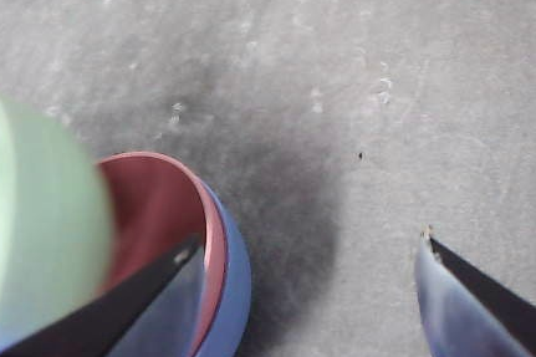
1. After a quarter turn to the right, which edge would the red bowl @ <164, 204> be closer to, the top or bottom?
top
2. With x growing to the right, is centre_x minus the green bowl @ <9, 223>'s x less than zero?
no
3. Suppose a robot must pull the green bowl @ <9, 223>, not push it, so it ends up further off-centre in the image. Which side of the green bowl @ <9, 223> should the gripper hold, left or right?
left
